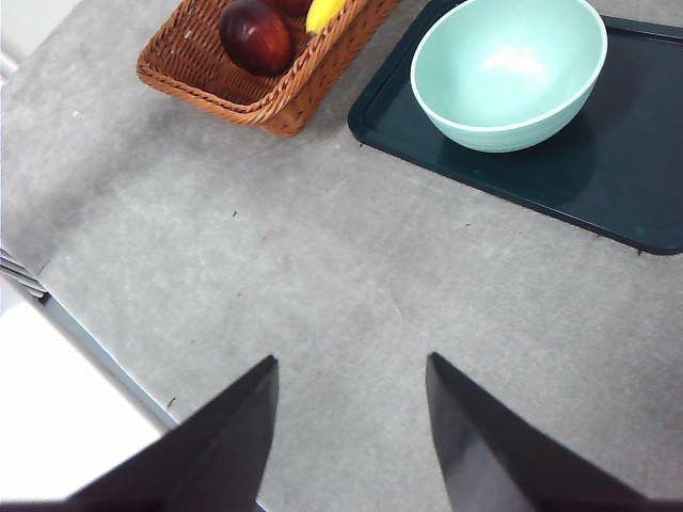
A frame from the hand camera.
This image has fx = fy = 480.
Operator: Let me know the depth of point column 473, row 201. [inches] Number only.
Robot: 13.3
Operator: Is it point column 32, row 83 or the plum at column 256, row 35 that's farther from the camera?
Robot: point column 32, row 83
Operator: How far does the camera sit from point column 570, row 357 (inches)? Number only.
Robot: 10.8
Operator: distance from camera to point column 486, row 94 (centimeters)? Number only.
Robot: 36.5
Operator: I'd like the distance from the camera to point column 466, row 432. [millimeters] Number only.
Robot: 89
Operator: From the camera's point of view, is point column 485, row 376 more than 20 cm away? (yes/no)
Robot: yes
